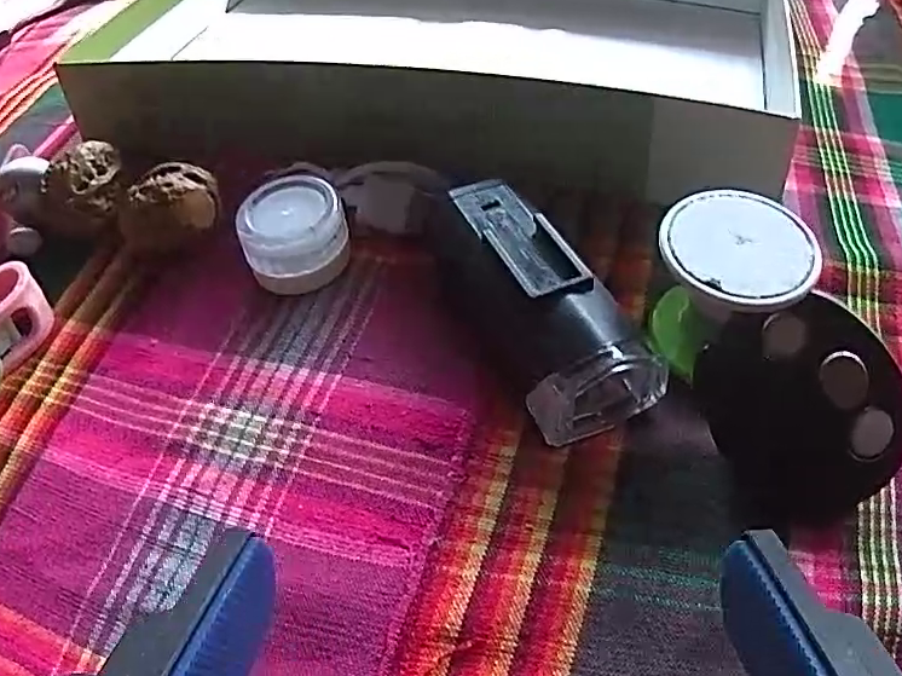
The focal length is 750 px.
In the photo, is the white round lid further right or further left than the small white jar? right
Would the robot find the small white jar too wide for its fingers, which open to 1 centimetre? yes
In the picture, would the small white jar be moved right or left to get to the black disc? right
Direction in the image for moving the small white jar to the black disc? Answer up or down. down
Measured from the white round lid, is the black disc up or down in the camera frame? down
